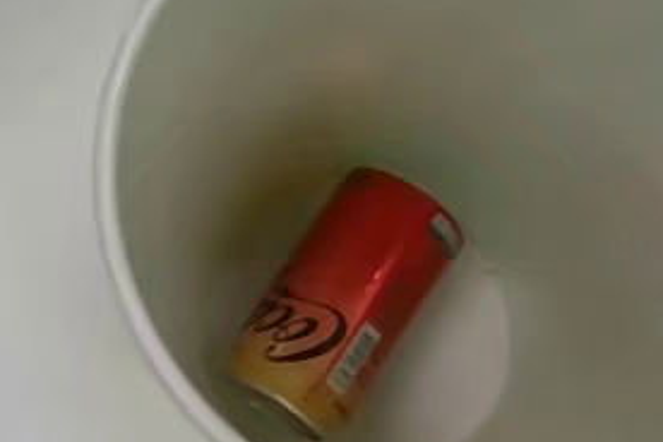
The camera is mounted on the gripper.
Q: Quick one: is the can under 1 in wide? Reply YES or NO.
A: NO
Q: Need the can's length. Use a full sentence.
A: A ruler laid along the can would read about 4.8 in.
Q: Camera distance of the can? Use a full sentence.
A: The can lies at roughly 16.7 in from the camera.
